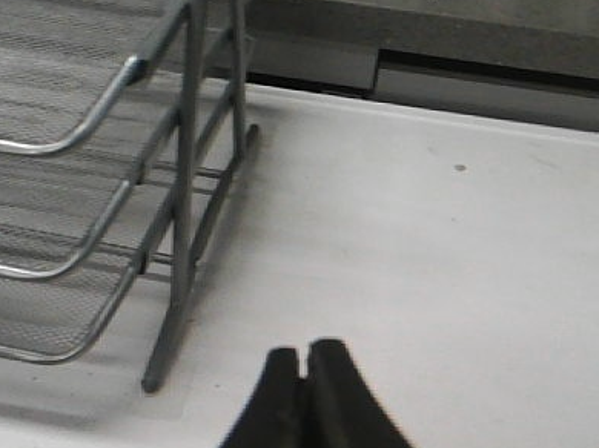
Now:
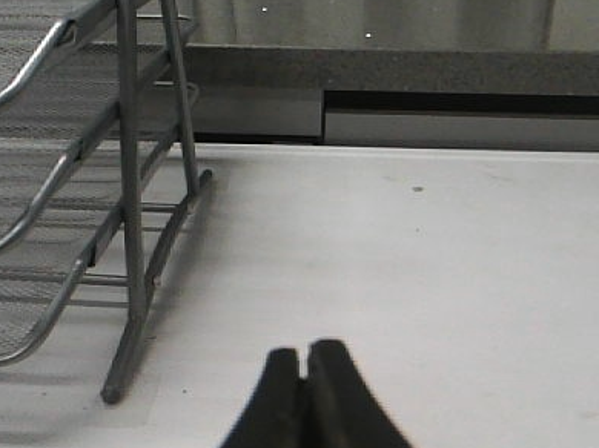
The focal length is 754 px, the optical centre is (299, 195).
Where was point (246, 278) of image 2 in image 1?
[283, 260]
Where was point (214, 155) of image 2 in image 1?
[263, 102]
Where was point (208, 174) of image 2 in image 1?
[254, 129]
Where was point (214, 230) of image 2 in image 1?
[256, 198]
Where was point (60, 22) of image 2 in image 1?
[132, 58]
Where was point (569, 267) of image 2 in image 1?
[597, 284]
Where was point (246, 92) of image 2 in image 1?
[301, 40]
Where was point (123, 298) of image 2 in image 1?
[167, 273]
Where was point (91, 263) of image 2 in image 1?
[141, 269]
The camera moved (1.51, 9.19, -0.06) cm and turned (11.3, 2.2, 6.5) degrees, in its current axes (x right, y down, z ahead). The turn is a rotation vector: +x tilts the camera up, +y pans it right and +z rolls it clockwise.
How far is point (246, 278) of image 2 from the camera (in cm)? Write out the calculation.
In image 1: (283, 260)
Lens distortion: small
Corrected for the turn = (283, 260) rotated by (-11.3, -2.2, -6.5) degrees = (269, 417)
Shift in y = 417 - 278 = 139 px
Pixels from centre = 417 - 195 = 222 px
Depth = (focal length * move down - pixels from centre * move ahead) / shift = (754 * 9.19 - 222 * (-0.06)) / 139 = (6929.26 - (-13.32)) / 139 = 6942.58 / 139 = 49.9 cm
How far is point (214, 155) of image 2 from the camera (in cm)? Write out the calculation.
In image 1: (263, 102)
Lens distortion: small
Corrected for the turn = (263, 102) rotated by (-11.3, -2.2, -6.5) degrees = (232, 257)
Shift in y = 257 - 155 = 102 px
Pixels from centre = 257 - 195 = 62 px
Depth = (focal length * move down - pixels from centre * move ahead) / shift = (754 * 9.19 - 62 * (-0.06)) / 102 = (6929.26 - (-3.72)) / 102 = 6932.98 / 102 = 68.0 cm
